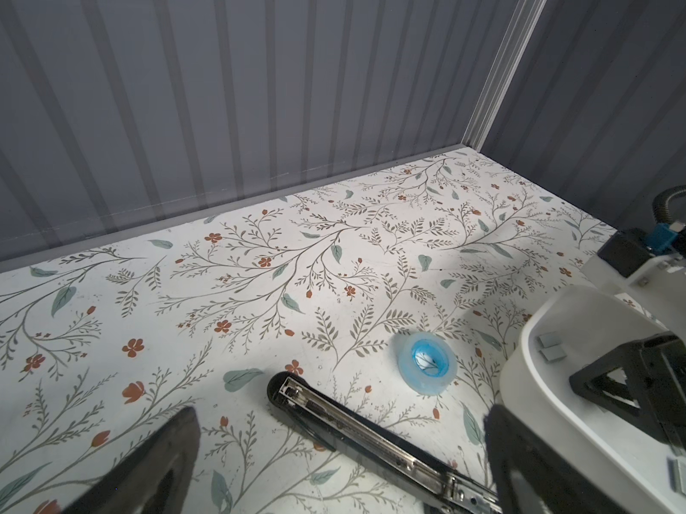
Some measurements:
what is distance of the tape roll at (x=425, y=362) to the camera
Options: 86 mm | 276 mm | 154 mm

276 mm

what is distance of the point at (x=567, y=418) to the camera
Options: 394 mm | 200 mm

200 mm

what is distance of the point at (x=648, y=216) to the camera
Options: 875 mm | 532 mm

532 mm

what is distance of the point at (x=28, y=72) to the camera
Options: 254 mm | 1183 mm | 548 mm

254 mm

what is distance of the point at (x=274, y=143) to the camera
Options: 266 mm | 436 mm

436 mm

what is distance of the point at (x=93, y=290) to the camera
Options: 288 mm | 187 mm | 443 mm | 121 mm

288 mm

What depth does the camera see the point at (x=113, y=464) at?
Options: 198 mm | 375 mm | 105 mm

198 mm

